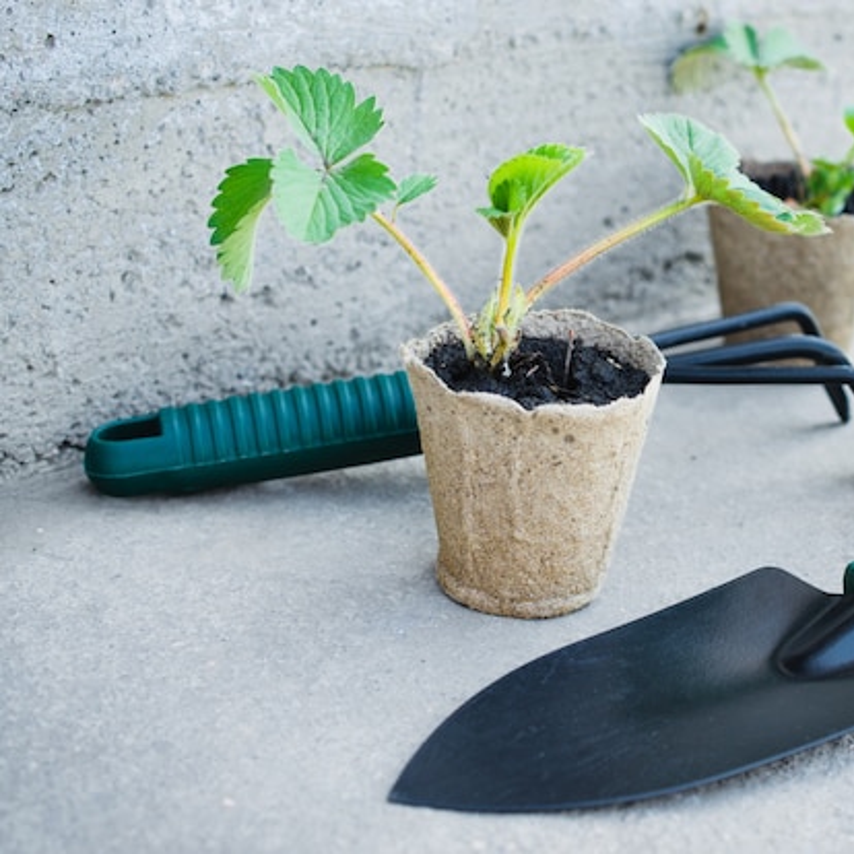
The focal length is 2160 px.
the small seedling in pot @ x=506, y=209 camera range: 626 mm
the garden trowel @ x=793, y=648 camera range: 623 mm
the biodegradable fiber pot @ x=529, y=477 camera range: 624 mm
